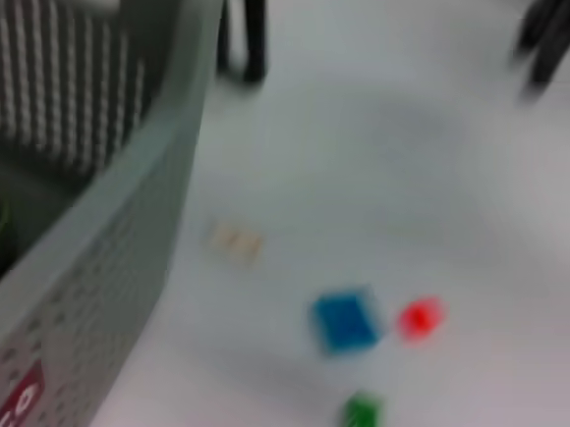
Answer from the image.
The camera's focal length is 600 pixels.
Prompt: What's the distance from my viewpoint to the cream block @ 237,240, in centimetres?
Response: 38.5 centimetres.

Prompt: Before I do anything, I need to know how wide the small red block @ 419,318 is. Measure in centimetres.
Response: 2.4 centimetres.

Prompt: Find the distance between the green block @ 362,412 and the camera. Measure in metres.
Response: 0.314 metres.

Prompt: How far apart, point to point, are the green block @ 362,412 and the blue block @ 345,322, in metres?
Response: 0.055 metres.

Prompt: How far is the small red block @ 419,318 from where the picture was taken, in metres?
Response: 0.371 metres.

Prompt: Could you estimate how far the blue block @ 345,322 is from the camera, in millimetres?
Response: 353 millimetres.

